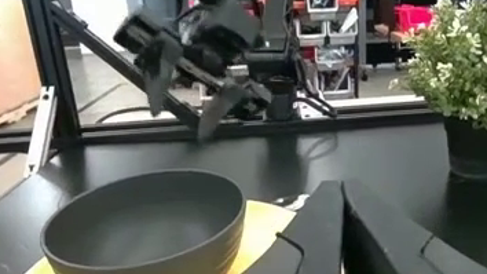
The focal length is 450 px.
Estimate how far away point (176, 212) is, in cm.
39.2
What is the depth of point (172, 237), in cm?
37.9
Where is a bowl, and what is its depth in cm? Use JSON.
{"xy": [145, 236], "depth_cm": 37.5}
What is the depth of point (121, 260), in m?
0.36
